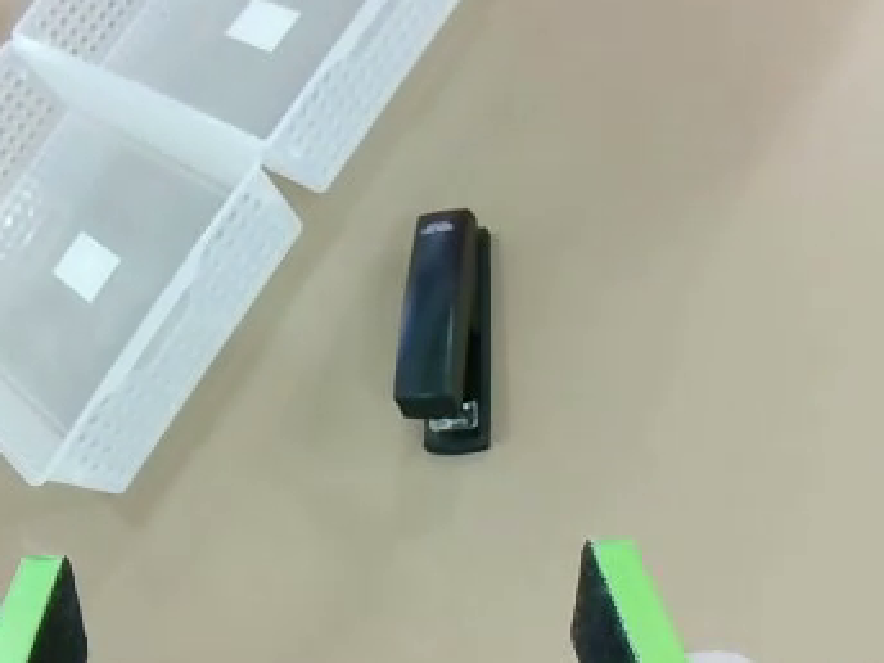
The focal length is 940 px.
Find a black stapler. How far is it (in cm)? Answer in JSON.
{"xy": [443, 376], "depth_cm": 40.9}
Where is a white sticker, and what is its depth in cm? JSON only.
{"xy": [265, 24], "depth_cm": 63.2}
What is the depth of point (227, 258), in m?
0.502
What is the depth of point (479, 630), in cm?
40.9
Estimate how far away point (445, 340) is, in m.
0.418
